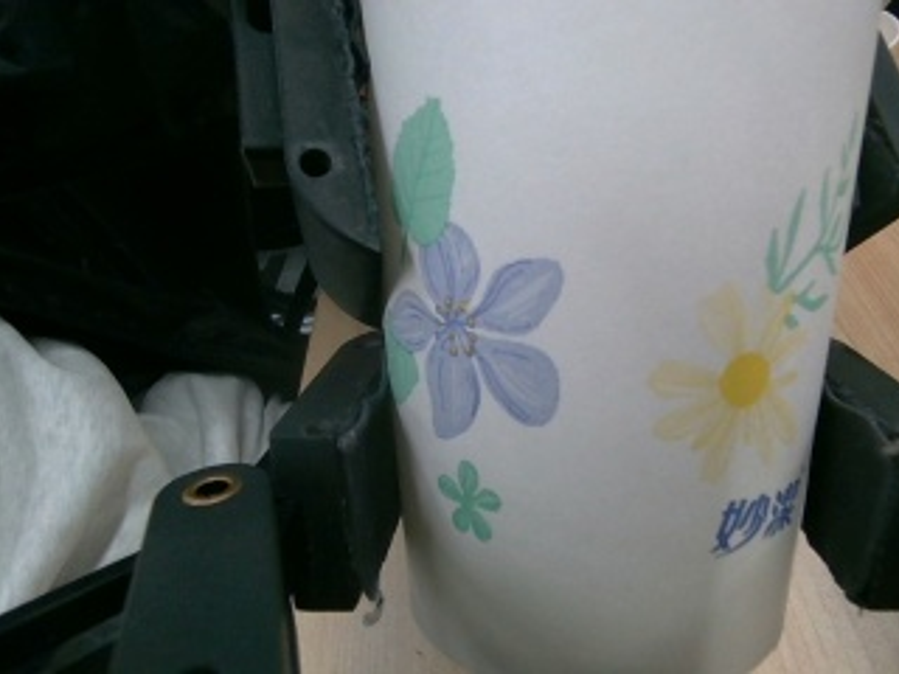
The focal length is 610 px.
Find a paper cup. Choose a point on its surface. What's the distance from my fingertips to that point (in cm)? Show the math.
Where the fingertips would meet: at (586, 372), depth ≈ 11.2 cm
Paper cup: at (619, 139), depth ≈ 5.3 cm
Forward = object depth − fingertip depth = 5.3 − 11.2 = -5.9 cm
Right of the fingertips ≈ -0.2 cm
Down from the fingertips ≈ -2.4 cm
Distance = √(forward² + right² + down²) = √((-5.9)² + (-0.2)² + (-2.4)²) = 6.4 cm
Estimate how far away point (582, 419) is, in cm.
6.2
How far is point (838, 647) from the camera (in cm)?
18.4
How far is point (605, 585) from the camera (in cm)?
6.8
